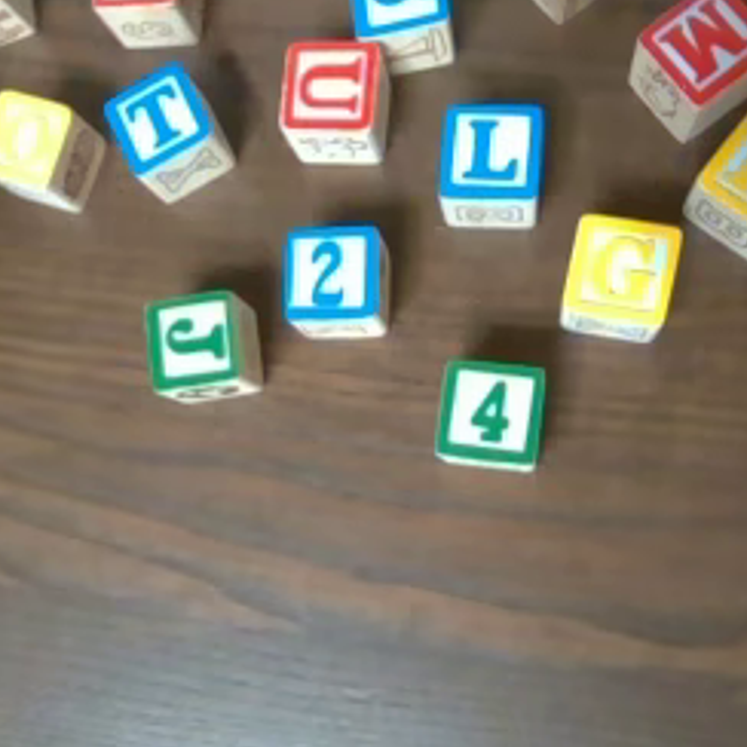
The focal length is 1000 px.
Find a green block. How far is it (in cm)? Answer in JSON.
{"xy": [485, 436], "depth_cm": 30.1}
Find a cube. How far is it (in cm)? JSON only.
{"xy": [206, 365], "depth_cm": 32.2}
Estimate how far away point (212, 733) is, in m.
0.342
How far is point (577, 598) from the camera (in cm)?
32.1
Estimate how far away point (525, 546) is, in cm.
32.6
